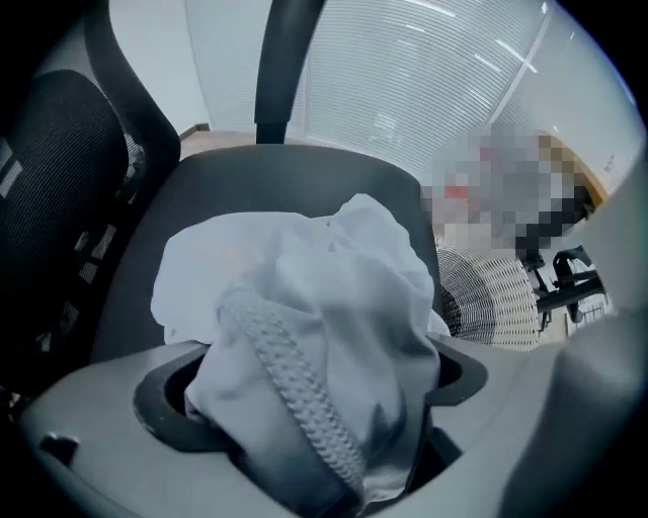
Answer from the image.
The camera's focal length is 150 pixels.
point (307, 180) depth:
17 centimetres.
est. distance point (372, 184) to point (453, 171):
98 centimetres.
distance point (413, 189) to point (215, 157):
31 centimetres.
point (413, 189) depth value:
19 centimetres.
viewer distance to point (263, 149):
19 centimetres.
